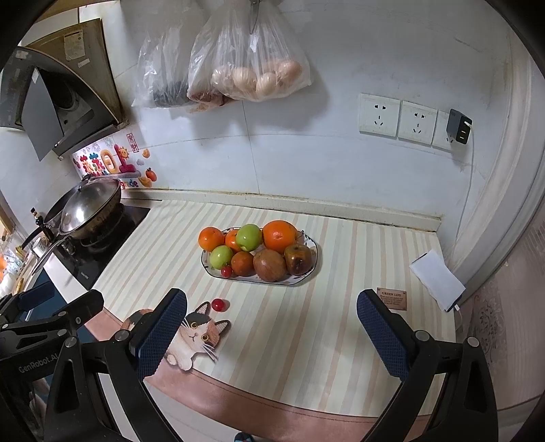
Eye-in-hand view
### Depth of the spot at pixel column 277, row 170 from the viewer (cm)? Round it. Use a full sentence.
The distance from the camera to the spot at pixel column 277, row 170 is 54 cm.

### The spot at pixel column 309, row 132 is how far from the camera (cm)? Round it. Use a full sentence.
The camera sees the spot at pixel column 309, row 132 at a depth of 44 cm.

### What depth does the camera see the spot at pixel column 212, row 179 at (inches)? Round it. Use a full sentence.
From the lens, the spot at pixel column 212, row 179 is about 25 in away.

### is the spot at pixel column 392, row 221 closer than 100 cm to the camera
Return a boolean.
True

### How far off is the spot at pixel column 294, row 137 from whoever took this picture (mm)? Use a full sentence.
In this image, the depth of the spot at pixel column 294, row 137 is roughly 459 mm.

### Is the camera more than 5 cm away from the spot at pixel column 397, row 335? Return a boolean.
True

